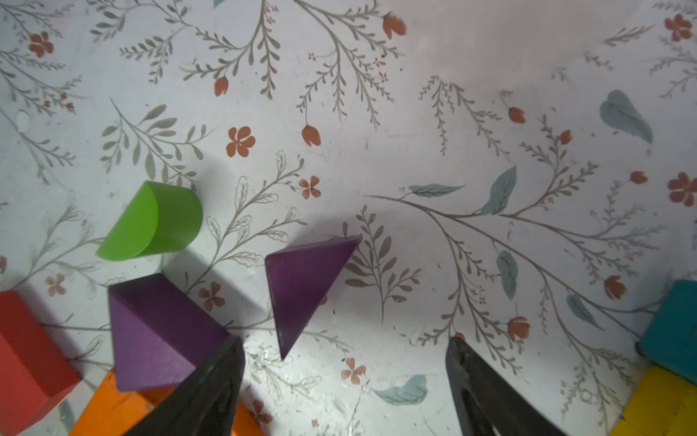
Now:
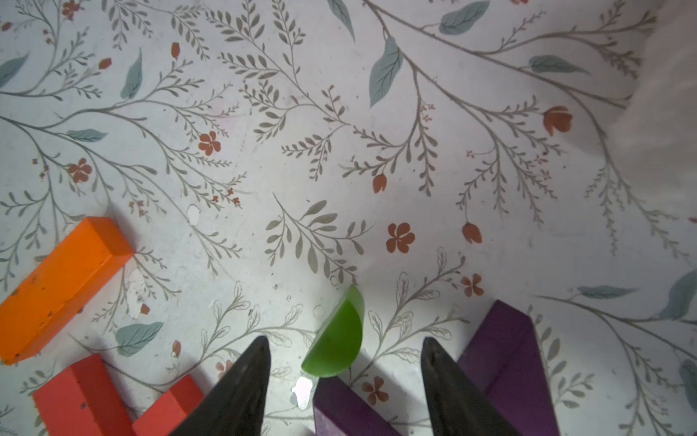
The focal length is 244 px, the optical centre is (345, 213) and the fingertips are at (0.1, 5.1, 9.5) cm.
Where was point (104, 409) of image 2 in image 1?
out of view
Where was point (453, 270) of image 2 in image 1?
[292, 172]
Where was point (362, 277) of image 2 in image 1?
[201, 182]
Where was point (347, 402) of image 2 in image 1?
[171, 302]
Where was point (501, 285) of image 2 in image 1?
[338, 186]
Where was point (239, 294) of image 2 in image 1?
[72, 204]
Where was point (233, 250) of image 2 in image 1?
[66, 158]
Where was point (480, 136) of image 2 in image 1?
[322, 39]
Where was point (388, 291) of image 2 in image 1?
[227, 196]
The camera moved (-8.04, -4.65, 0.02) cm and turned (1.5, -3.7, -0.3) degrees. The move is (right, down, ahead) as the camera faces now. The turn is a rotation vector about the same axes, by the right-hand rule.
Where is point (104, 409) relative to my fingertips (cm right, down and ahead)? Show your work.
Same point in image 1: out of view, so can't triangulate
Estimated depth ≈ 13.8 cm
Right of the camera ≈ -13.7 cm
Down from the camera ≈ 10.4 cm
From the fingertips = (right, down, depth) - fingertips = (-13.7, 10.4, 13.8) - (0.1, 5.1, 9.5) = (-13.8, 5.3, 4.3) cm
If I closed now, would that point be between the fingertips? no
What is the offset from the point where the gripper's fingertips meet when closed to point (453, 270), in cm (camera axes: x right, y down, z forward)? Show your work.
Same point in image 1: (292, 172)
Lens distortion: small
Corrected for the turn = (292, 172) rotated by (-1.5, 3.7, 0.3) degrees = (309, 179)
Disparity in x = 309 - 453 = -144 px
Pixels from centre = 309 - 345 = -36 px
Depth = (focal length * move right - pixels from centre * move ahead) / disparity = (244 * (-8.04) - (-36) * 0.02) / (-144) = (-1961.76 - (-0.72)) / (-144) = -1961.04 / (-144) = 13.6 cm
Right of the camera ≈ 6.0 cm
Down from the camera ≈ 2.9 cm
From the fingertips = (right, down, depth) - fingertips = (6.0, 2.9, 13.6) - (0.1, 5.1, 9.5) = (5.9, -2.2, 4.1) cm
If I closed now, would that point be between the fingertips? no
